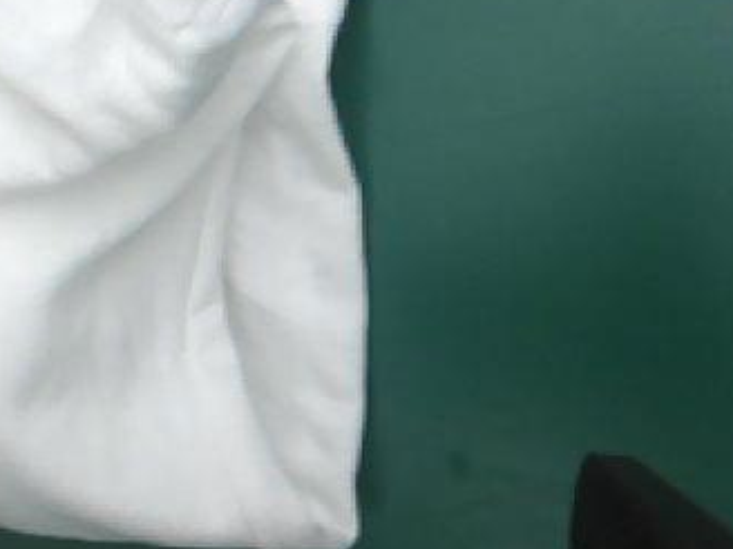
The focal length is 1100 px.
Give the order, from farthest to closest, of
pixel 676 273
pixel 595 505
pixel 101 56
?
pixel 676 273 > pixel 101 56 > pixel 595 505

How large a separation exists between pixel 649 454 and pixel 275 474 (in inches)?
2.75

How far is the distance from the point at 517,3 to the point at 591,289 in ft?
0.183

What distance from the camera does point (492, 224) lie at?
217 mm

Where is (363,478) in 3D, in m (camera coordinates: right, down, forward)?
(-0.001, 0.042, 0.227)

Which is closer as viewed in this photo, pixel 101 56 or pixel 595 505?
pixel 595 505

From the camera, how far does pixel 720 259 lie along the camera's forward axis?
0.207 metres

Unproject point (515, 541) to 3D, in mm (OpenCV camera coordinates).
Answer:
(28, 52, 221)

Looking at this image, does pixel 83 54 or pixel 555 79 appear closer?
pixel 83 54

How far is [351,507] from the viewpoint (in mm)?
218

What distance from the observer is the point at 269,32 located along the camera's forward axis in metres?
0.200

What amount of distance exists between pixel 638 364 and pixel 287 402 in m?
0.067

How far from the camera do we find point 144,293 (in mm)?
210

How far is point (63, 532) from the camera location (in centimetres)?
21.9

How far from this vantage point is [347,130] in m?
0.222

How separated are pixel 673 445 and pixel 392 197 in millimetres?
70

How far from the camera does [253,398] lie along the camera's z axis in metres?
0.219

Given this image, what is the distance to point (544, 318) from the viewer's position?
216 millimetres

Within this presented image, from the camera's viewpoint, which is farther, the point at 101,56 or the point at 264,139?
the point at 264,139

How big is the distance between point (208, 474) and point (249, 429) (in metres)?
0.011

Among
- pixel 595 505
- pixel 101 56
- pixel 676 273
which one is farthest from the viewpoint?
pixel 676 273

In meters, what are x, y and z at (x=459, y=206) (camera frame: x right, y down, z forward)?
(0.018, -0.013, 0.218)

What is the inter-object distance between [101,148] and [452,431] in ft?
0.296
